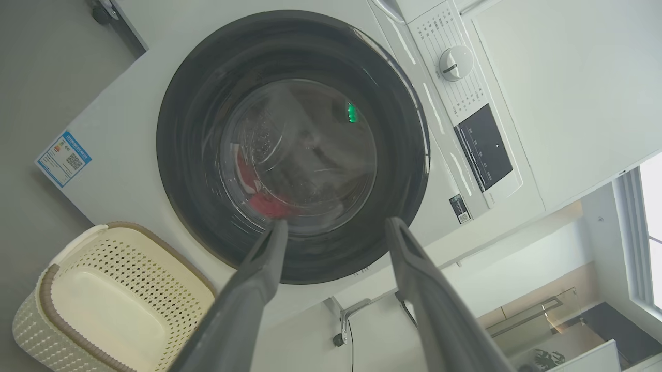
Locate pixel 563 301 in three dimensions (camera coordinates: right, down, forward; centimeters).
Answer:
(221.1, 98.5, 232.0)

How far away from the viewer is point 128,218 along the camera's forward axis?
0.45 meters

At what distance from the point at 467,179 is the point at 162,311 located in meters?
0.63

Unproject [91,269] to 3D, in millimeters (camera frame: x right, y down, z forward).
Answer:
(-406, 121, 413)

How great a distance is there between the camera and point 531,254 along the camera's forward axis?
2193 mm

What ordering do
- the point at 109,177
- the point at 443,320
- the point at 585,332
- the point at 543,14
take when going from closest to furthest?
1. the point at 443,320
2. the point at 109,177
3. the point at 543,14
4. the point at 585,332

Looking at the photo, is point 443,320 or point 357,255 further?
point 357,255

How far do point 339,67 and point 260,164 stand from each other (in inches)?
8.80

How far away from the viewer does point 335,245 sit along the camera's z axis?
488mm

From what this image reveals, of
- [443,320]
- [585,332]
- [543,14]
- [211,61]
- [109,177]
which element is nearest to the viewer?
[443,320]

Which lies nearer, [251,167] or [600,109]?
[251,167]

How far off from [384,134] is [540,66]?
93.8 centimetres

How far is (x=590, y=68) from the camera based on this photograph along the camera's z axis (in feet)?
2.93

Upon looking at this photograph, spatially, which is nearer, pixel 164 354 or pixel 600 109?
pixel 164 354

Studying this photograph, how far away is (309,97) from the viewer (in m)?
0.43

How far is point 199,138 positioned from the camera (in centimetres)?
41.6

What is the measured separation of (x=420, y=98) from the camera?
1.306 ft

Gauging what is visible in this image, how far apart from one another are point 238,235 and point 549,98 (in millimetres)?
1195

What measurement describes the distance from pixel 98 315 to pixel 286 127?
468mm

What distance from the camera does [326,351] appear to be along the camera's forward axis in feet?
3.55

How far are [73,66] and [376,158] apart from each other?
2.993 feet

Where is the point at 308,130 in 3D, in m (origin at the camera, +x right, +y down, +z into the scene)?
(-0.041, -0.122, 0.458)

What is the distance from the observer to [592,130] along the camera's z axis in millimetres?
941
